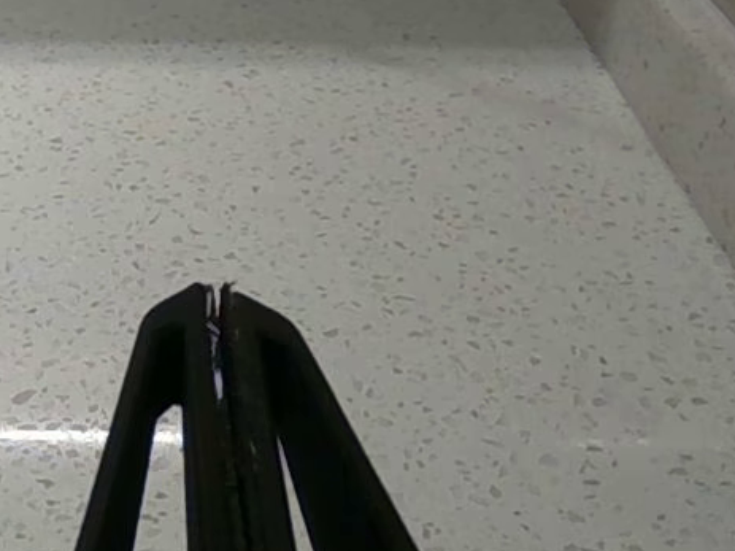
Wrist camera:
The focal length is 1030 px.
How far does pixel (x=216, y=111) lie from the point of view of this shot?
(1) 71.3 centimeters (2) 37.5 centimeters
(2) 37.5 centimeters
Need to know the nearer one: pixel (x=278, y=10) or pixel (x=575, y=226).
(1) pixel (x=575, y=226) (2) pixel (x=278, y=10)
(1) pixel (x=575, y=226)
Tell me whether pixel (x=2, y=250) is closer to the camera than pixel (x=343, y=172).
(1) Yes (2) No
(1) Yes
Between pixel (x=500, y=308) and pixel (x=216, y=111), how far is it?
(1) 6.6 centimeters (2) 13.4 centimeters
(2) 13.4 centimeters
